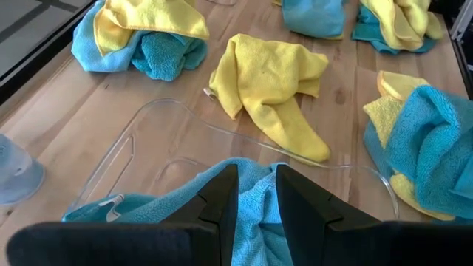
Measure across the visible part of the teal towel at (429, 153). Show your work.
Actual size: about 16.2 cm
Endpoints: (429, 86), (429, 209)
Apparent size = 209 - 86 = 123 px
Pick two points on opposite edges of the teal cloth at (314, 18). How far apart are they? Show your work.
Actual size: about 12.1 cm
Endpoints: (284, 18), (344, 18)
Apparent size = 344 - 284 = 60 px
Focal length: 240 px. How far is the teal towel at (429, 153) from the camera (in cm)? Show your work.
Depth = focal length * actual size / apparent size = 240 * 16.2 / 123 = 31.6 cm
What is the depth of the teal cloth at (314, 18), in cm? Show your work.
Depth = focal length * actual size / apparent size = 240 * 12.1 / 60 = 48.4 cm
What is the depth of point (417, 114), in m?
0.313
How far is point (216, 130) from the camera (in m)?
0.354
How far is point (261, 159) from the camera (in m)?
0.339
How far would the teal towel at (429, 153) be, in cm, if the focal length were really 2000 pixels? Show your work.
Depth = focal length * actual size / apparent size = 2000 * 16.2 / 123 = 263.4 cm
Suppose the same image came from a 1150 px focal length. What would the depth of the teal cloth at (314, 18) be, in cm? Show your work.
Depth = focal length * actual size / apparent size = 1150 * 12.1 / 60 = 231.9 cm
